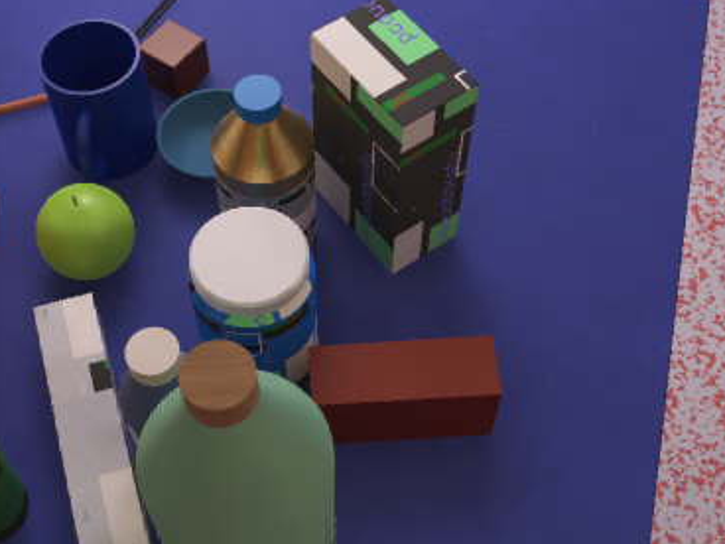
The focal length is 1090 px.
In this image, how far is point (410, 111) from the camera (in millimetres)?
674

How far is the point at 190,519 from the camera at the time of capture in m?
0.448

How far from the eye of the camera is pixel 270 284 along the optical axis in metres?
0.647

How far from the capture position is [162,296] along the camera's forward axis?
793 millimetres

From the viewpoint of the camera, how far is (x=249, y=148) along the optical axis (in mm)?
701

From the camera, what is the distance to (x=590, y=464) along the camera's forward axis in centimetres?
72.9

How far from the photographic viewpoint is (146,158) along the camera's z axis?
2.803 feet

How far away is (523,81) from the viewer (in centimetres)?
91.0

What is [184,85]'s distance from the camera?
88.7 centimetres
